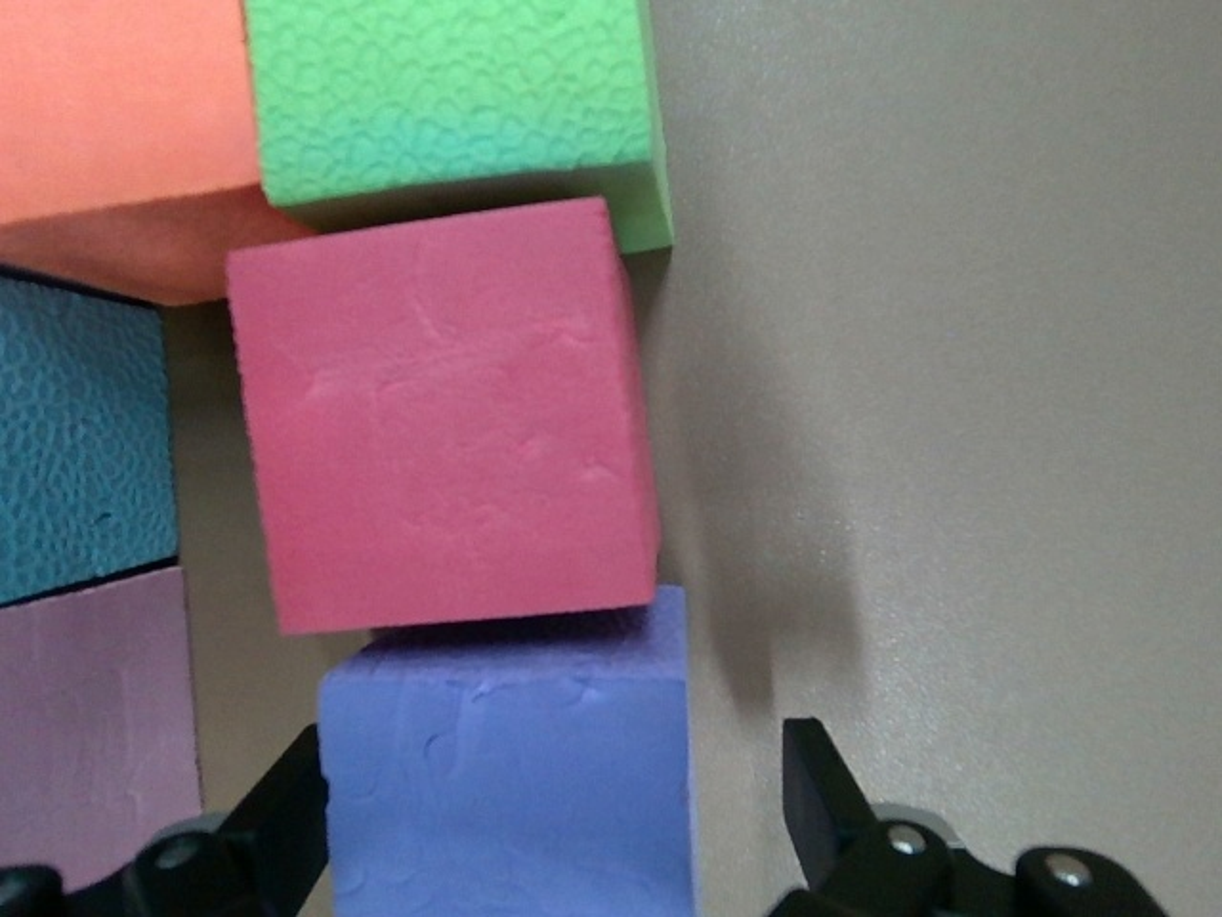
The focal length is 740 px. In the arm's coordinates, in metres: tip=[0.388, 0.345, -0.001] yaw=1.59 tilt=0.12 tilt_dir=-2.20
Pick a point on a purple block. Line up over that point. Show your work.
Purple block: pixel (100, 772)
Where the gripper would land: (566, 730)
Offset right in the picture: about -0.094 m
Offset up in the picture: about -0.003 m
Picture right, in the arm's axes = (cos(yaw), sin(yaw)) = (cos(1.59), sin(1.59)) = (-0.019, 1.000)
Picture up, in the arm's axes = (-sin(yaw), cos(yaw)) = (-1.000, -0.019)
Move = offset right * picture right + offset up * picture up = -0.094 * (-0.019, 1.000) + (-0.003) * (-1.000, -0.019) = (0.005, -0.094) m
Target = tip + move = (0.388, 0.345) + (0.005, -0.094) = (0.393, 0.251) m
Length of the move = sqrt(0.005^2 + (-0.094)^2) = 0.094 m
Lined up to begin with (within 0.02 m)? 0.094 >= 0.02, so no
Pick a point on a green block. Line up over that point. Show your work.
Green block: pixel (405, 109)
Where the gripper would land: (566, 730)
Offset right in the picture: about -0.014 m
Offset up in the picture: about 0.113 m
Picture right, in the arm's axes = (cos(yaw), sin(yaw)) = (cos(1.59), sin(1.59)) = (-0.019, 1.000)
Picture up, in the arm's axes = (-sin(yaw), cos(yaw)) = (-1.000, -0.019)
Move = offset right * picture right + offset up * picture up = -0.014 * (-0.019, 1.000) + 0.113 * (-1.000, -0.019) = (-0.113, -0.016) m
Target = tip + move = (0.388, 0.345) + (-0.113, -0.016) = (0.275, 0.329) m
Length of the move = sqrt((-0.113)^2 + (-0.016)^2) = 0.114 m
Lined up to begin with (within 0.02 m)? 0.114 >= 0.02, so no
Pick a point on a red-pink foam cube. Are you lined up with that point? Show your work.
Red-pink foam cube: pixel (443, 377)
Where the gripper would land: (566, 730)
Offset right in the picture: about -0.009 m
Offset up in the picture: about 0.074 m
Picture right, in the arm's axes = (cos(yaw), sin(yaw)) = (cos(1.59), sin(1.59)) = (-0.019, 1.000)
Picture up, in the arm's axes = (-sin(yaw), cos(yaw)) = (-1.000, -0.019)
Move = offset right * picture right + offset up * picture up = -0.009 * (-0.019, 1.000) + 0.074 * (-1.000, -0.019) = (-0.074, -0.010) m
Target = tip + move = (0.388, 0.345) + (-0.074, -0.010) = (0.314, 0.335) m
Length of the move = sqrt((-0.074)^2 + (-0.010)^2) = 0.075 m
Lined up (within 0.02 m)? 0.075 >= 0.02, so no
